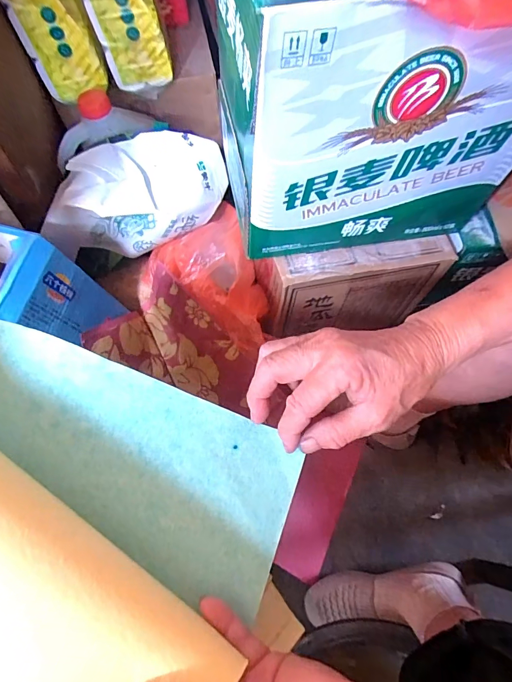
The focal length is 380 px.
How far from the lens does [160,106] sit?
641 millimetres

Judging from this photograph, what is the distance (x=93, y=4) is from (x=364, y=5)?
1.513 ft

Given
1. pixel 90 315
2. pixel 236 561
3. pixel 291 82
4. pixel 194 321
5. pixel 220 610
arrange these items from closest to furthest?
pixel 220 610, pixel 236 561, pixel 291 82, pixel 90 315, pixel 194 321

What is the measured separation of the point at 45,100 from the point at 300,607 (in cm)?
85.1

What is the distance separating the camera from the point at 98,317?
0.55 m

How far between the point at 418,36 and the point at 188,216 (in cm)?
37.8

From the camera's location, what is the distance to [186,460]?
0.839ft

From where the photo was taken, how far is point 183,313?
0.59 meters

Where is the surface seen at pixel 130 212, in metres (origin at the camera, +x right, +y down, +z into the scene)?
(-0.167, -0.171, 0.506)

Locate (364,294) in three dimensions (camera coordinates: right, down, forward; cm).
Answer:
(15.1, -6.5, 52.9)

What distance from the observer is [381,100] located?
0.30 metres

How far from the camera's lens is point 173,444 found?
259mm

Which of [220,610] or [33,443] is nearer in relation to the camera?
[220,610]

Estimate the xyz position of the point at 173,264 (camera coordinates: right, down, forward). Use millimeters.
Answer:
(-128, -117, 586)

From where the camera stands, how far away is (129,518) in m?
0.24

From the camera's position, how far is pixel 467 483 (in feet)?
2.07

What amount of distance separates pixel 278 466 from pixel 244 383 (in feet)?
0.99

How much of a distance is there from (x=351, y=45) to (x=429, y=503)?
2.091 feet

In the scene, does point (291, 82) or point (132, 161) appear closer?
point (291, 82)

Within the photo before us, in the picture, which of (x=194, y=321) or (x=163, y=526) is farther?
(x=194, y=321)

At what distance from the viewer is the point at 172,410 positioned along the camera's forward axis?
269mm

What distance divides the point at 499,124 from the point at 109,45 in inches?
20.84

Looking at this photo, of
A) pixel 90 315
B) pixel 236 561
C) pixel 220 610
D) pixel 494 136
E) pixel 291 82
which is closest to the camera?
pixel 220 610
